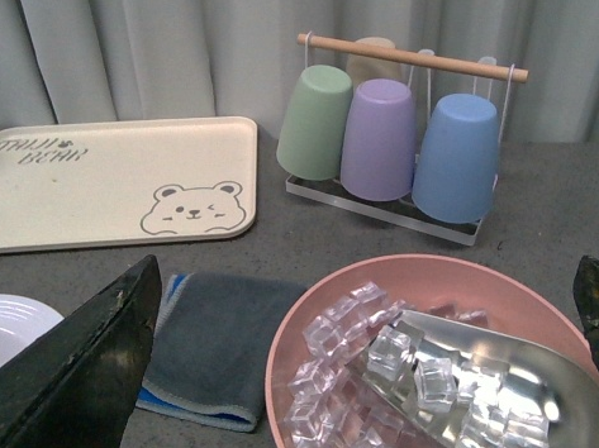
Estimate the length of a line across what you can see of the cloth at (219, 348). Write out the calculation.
Actual span ≈ 13.1 cm
Edge pixels: (201, 423), (238, 276)
Span in the image = √((238 − 201)² + (423 − 276)²) = 152 px
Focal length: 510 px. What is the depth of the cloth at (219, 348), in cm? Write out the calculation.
Distance from the camera = focal length × actual span / span in the image = 510 × 13.1 / 152 = 44.0 cm
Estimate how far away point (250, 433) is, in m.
0.36
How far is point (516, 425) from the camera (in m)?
0.27
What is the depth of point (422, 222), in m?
0.54
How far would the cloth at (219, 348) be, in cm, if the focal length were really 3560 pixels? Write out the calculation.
Distance from the camera = focal length × actual span / span in the image = 3560 × 13.1 / 152 = 306.8 cm
